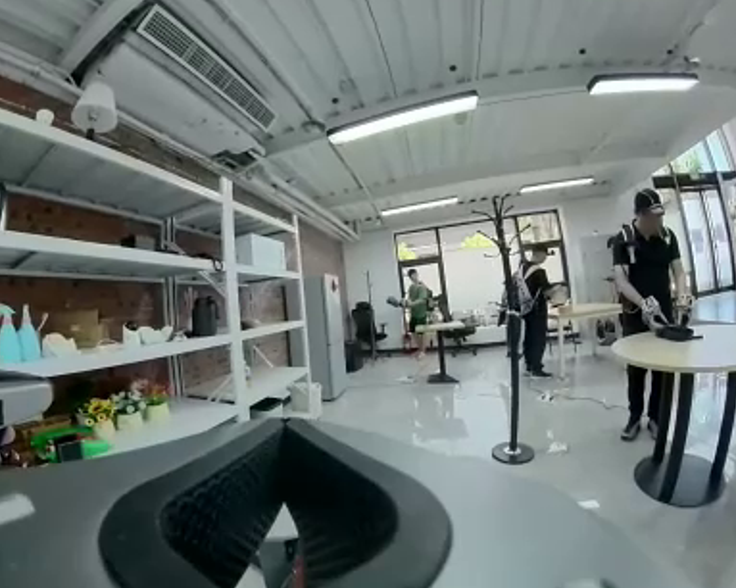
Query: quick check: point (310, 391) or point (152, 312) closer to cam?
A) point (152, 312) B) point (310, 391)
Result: A) point (152, 312)
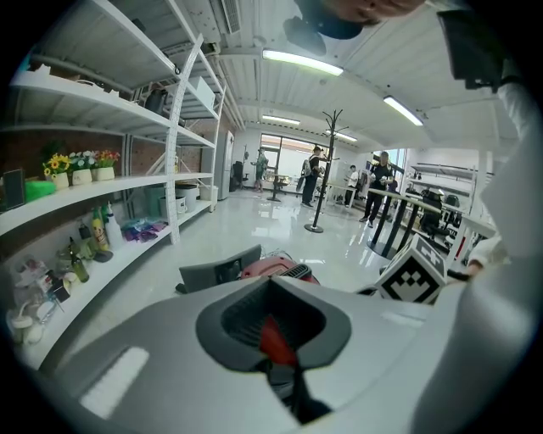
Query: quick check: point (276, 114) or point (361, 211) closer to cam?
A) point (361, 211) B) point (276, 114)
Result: B) point (276, 114)
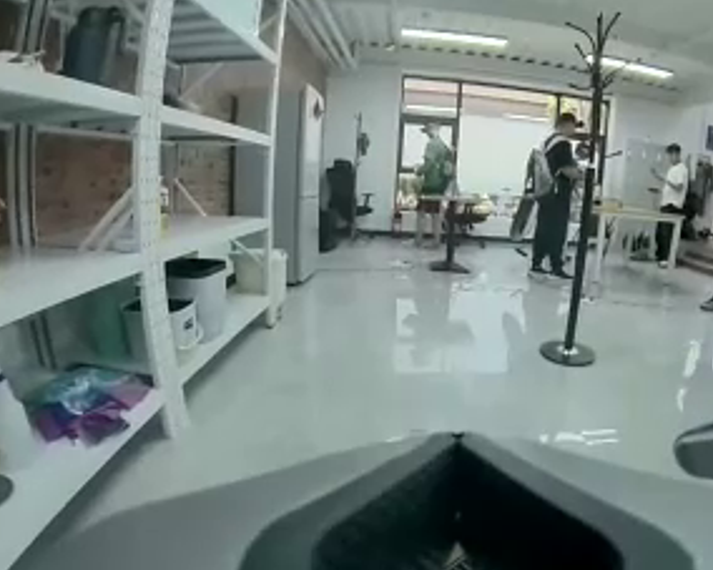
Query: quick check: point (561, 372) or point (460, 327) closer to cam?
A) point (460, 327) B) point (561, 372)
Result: B) point (561, 372)
